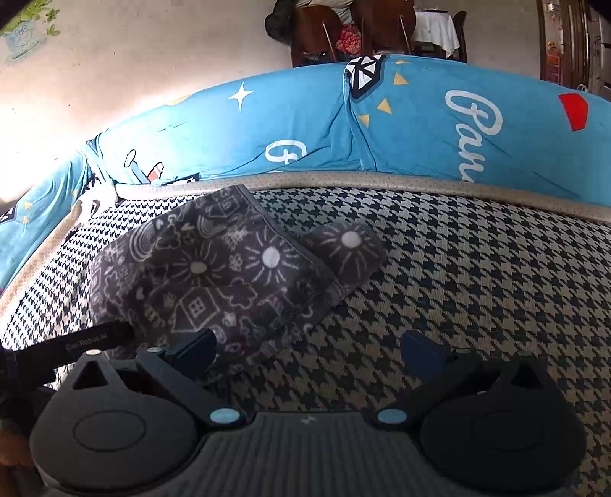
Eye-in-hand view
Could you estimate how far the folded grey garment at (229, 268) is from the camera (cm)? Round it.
25 cm.
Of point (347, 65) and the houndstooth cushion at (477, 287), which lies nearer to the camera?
The houndstooth cushion at (477, 287).
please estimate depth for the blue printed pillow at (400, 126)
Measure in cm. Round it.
34 cm.
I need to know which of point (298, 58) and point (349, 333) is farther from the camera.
Point (298, 58).
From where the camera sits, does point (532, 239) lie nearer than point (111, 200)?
Yep.
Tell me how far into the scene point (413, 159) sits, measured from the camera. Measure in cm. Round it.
36 cm.
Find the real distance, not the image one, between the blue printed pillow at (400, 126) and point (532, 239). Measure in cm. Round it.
23 cm.
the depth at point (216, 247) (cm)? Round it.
26 cm.
